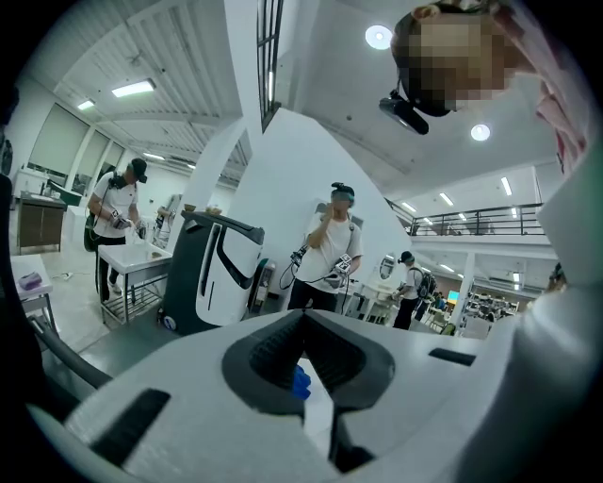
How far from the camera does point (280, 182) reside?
231.3 cm

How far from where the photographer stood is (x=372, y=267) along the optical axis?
2652 mm

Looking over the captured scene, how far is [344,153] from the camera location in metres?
2.54

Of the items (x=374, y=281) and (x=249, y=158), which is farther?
(x=374, y=281)

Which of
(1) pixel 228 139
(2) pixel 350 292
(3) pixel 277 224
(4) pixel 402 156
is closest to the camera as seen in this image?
(1) pixel 228 139

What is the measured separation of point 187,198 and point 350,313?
285.1cm

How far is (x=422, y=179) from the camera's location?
4934mm

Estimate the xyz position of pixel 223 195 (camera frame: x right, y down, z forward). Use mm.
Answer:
(-2549, -1466, 4261)

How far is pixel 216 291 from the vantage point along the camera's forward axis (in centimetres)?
90.7

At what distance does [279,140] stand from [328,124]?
3.90m

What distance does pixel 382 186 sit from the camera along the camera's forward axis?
677.3 centimetres

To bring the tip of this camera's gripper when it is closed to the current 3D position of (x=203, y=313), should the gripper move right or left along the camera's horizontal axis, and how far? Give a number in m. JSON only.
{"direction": "left", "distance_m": 0.736}

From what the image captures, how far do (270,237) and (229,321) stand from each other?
1.49m

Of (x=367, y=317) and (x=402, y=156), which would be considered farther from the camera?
(x=402, y=156)

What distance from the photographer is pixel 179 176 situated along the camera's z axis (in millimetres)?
3629

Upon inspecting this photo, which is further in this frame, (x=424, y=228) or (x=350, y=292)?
(x=424, y=228)

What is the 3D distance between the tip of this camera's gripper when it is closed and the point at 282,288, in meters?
2.34

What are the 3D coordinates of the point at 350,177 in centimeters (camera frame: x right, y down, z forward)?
(96.1, -120.8, 254.4)

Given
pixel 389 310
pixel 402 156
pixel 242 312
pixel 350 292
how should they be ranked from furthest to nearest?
pixel 402 156 → pixel 389 310 → pixel 350 292 → pixel 242 312

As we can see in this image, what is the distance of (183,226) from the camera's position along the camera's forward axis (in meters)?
0.88

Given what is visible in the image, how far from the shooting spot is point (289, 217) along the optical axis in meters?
2.33

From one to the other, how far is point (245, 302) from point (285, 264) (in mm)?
1177

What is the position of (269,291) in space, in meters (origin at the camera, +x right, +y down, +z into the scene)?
(-0.517, 0.865, 2.286)

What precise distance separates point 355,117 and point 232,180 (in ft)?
15.95

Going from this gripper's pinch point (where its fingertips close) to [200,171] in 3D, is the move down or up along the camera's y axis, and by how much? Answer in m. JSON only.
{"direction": "up", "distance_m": 0.803}

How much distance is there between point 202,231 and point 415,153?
6901 millimetres

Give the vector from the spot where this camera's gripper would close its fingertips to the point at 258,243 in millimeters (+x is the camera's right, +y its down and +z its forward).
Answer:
(-353, -20, 1029)
